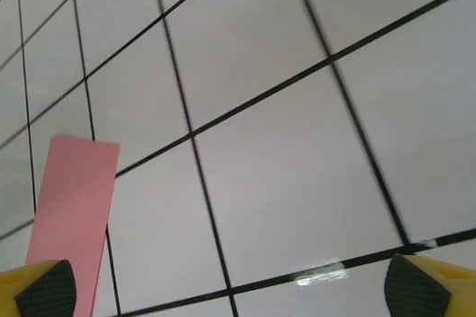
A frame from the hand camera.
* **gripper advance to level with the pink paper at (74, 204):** 18.1cm
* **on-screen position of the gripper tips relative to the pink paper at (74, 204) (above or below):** Below
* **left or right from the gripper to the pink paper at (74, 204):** Left
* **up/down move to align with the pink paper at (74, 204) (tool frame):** Down: 10.9cm
